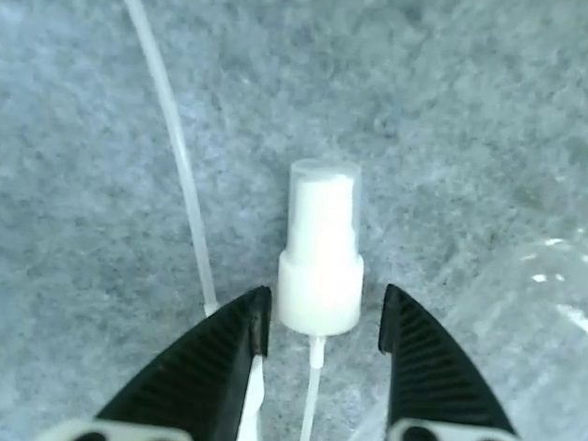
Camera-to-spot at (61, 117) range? 11 centimetres
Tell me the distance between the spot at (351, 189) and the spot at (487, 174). 4 centimetres
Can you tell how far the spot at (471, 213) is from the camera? 12 centimetres
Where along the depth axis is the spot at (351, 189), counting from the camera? 11 centimetres
